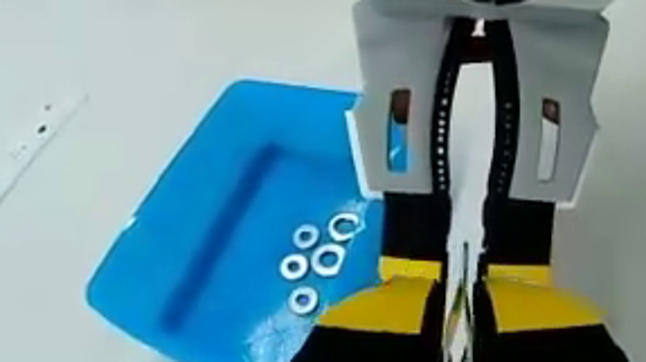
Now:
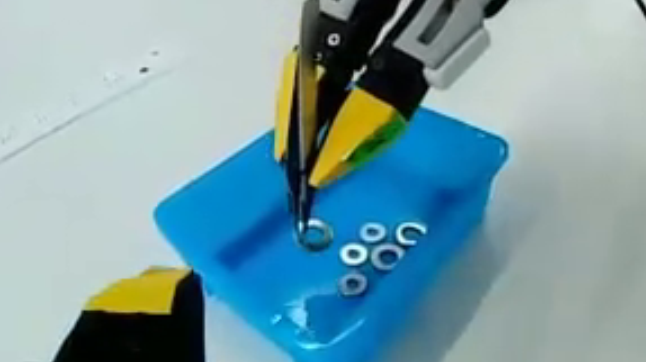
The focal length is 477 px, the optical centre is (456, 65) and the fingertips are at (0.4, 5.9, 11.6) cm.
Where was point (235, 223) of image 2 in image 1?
[170, 273]
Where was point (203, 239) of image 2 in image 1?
[143, 303]
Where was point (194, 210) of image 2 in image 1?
[126, 274]
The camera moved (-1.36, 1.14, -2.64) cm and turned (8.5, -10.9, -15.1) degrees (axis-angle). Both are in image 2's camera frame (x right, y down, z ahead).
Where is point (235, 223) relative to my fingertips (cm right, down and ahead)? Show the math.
Same point in image 1: (170, 273)
Lens distortion: too large to triangulate
Depth by eye ≈ 24.1 cm
Right of the camera ≈ -12.6 cm
Down from the camera ≈ 9.0 cm
From the fingertips = (right, down, depth) − fingertips = (-12.6, 9.0, 24.1) − (0.4, 5.9, 11.6) = (-13.0, 3.1, 12.5) cm
Would the fingertips close on that exact spot? no
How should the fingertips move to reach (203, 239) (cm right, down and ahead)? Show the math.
Same point in image 1: (143, 303)
Lens distortion: too large to triangulate
Depth by eye ≈ 22.0 cm
Right of the camera ≈ -13.7 cm
Down from the camera ≈ 9.4 cm
From the fingertips = (right, down, depth) − fingertips = (-13.7, 9.4, 22.0) − (0.4, 5.9, 11.6) = (-14.1, 3.5, 10.4) cm
Would the fingertips close on that exact spot? no
